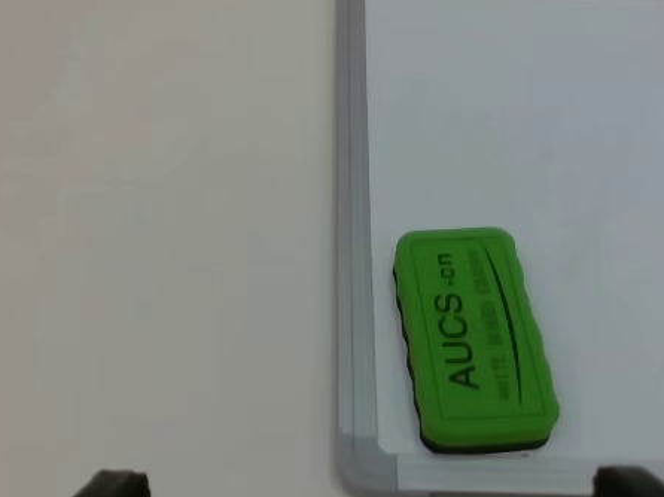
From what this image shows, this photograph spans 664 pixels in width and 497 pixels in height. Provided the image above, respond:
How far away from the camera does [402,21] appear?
0.529 m

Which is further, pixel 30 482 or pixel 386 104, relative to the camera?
pixel 386 104

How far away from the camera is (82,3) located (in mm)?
523

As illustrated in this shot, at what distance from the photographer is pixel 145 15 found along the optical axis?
520 mm

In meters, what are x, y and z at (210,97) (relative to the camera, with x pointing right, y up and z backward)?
(-0.065, 0.080, -0.485)

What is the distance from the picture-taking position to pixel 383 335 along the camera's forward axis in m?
0.404

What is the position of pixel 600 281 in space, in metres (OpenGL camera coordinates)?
(0.127, -0.016, -0.427)

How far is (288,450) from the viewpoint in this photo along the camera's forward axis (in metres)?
0.372

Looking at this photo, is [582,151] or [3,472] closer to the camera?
[3,472]

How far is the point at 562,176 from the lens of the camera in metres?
0.464

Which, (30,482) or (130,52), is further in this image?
(130,52)

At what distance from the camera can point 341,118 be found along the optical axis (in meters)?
0.481

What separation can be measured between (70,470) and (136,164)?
0.161 m

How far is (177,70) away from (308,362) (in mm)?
192

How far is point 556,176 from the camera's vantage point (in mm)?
464

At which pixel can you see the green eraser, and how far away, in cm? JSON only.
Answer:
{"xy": [475, 340], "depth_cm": 38.0}

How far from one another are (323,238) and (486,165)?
97 mm

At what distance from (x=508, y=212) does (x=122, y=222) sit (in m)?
0.188
